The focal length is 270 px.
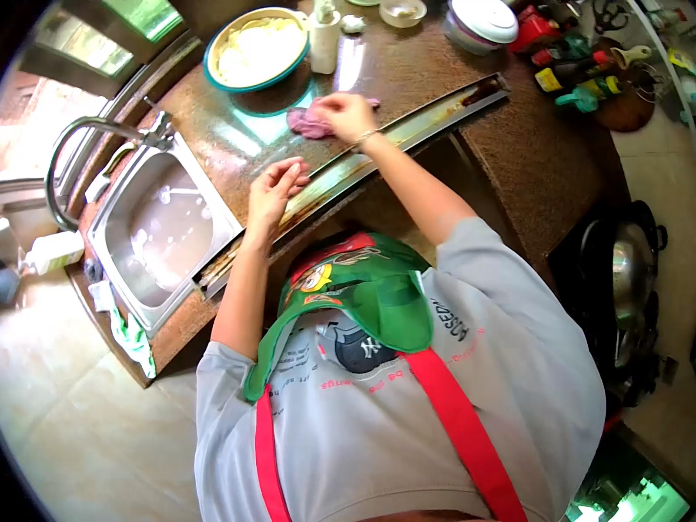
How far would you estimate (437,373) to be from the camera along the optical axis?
0.584 feet

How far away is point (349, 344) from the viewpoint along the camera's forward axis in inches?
10.28

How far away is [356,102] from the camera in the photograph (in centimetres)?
37.0

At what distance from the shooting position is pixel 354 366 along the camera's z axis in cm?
22.0

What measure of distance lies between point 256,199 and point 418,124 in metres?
0.38

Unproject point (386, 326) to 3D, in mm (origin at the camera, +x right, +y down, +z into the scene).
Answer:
(36, 62, 246)

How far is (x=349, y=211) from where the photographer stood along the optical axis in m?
1.15

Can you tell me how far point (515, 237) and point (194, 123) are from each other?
833 mm

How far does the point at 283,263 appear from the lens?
1012 millimetres

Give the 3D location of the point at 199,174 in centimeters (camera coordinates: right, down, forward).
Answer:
(-33.8, -19.4, 51.1)

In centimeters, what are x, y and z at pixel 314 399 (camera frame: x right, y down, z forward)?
(-2.8, 10.8, 18.8)

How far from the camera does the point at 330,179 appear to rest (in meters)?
0.54

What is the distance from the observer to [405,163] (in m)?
0.35

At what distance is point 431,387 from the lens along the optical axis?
0.17 meters
